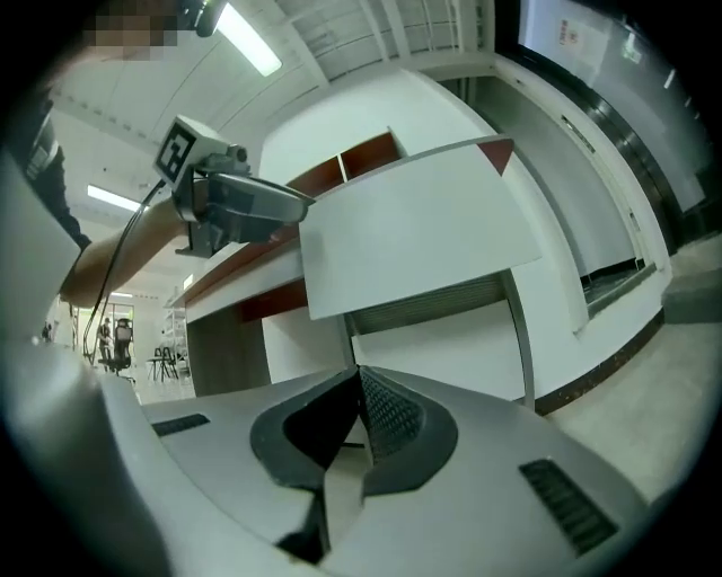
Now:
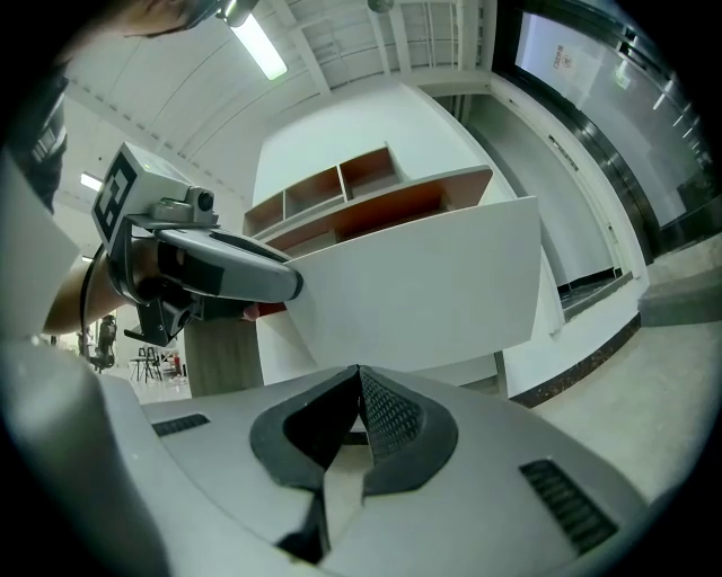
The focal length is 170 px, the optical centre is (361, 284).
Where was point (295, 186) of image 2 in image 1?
[296, 180]
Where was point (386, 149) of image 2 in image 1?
[389, 134]
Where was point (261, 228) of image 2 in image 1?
hidden
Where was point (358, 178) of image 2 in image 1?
[360, 167]
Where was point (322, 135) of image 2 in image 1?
[322, 126]
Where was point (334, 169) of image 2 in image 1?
[335, 159]
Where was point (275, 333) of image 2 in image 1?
[282, 333]
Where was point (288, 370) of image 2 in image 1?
[295, 370]
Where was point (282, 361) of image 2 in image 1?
[289, 361]
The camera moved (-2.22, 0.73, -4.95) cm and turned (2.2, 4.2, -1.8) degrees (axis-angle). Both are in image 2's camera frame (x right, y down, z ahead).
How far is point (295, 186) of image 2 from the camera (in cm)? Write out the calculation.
Match in image 1: (296, 180)
Lens distortion: too large to triangulate
Estimated depth: about 77.0 cm
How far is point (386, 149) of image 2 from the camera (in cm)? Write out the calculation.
Match in image 1: (389, 134)
Lens distortion: too large to triangulate
Estimated depth: about 67.0 cm
